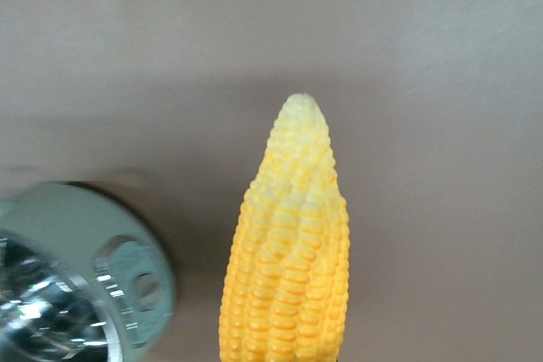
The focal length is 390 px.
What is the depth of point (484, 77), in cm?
34.4
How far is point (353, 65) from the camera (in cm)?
35.9
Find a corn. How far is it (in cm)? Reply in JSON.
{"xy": [286, 290], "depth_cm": 12.1}
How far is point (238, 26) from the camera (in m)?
0.362
